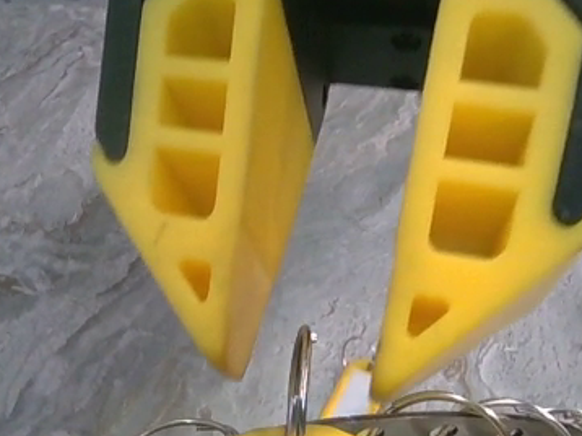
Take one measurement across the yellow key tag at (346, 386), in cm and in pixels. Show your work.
True size ≈ 2.3 cm
Opposite edges: (345, 366), (349, 414)
Size in the image = √((349 - 345)² + (414 - 366)²) = 48 px
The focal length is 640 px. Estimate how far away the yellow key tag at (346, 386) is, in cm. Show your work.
Depth = focal length × true size / size in the image = 640 × 2.3 / 48 = 30.7 cm
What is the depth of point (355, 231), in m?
0.377
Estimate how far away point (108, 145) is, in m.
0.099
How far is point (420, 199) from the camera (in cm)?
8.8
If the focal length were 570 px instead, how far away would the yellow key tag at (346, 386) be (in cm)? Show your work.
Depth = focal length × true size / size in the image = 570 × 2.3 / 48 = 27.3 cm
